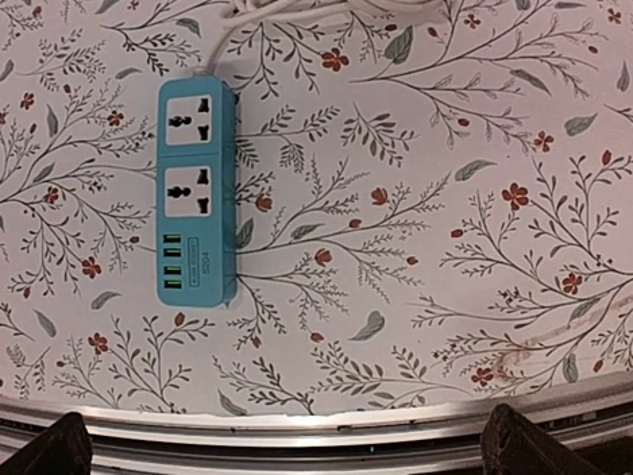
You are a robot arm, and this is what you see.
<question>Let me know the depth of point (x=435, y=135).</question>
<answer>Approx. 31.1 centimeters.</answer>
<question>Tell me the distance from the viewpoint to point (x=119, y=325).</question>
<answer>Approx. 34.0 centimeters.</answer>
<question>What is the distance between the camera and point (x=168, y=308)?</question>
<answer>Approx. 33.5 centimeters.</answer>
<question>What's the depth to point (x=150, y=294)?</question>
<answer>Approx. 33.6 centimeters.</answer>
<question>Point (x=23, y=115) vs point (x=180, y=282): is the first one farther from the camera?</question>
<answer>Yes.</answer>
